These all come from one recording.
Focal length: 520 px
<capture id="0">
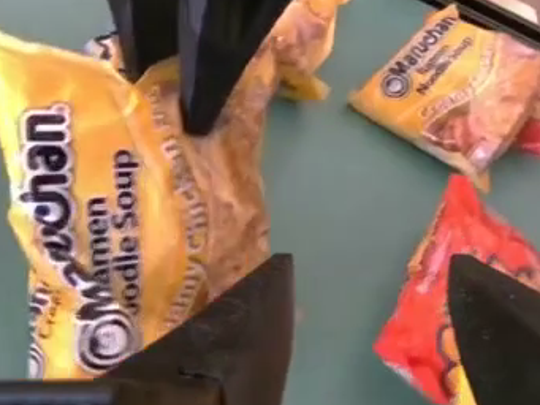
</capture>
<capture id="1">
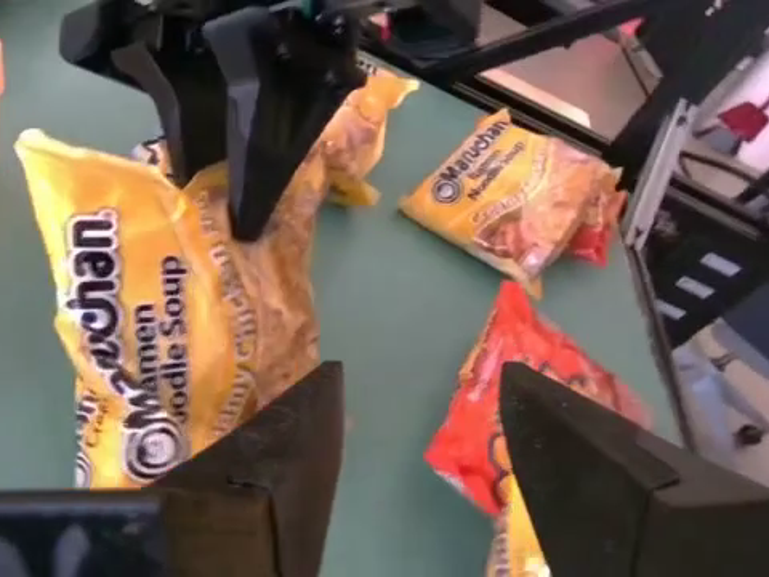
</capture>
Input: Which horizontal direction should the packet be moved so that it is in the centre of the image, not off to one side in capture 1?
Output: right
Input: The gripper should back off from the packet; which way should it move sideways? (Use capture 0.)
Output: right
